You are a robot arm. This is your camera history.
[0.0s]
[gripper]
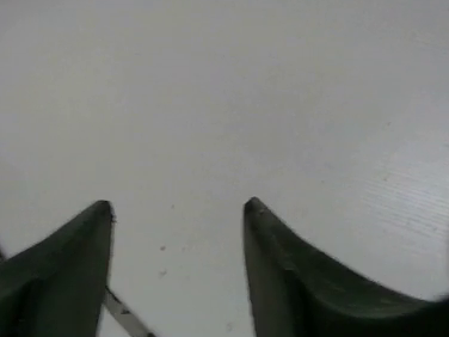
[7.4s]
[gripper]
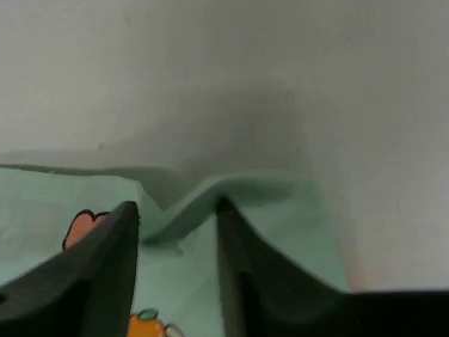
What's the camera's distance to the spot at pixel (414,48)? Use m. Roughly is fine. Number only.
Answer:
0.15
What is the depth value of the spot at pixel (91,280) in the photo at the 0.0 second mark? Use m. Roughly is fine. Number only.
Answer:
0.12
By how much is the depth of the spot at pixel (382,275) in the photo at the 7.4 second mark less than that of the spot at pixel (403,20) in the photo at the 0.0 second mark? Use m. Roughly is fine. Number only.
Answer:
0.33
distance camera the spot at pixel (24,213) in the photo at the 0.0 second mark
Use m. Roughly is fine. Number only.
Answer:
0.58
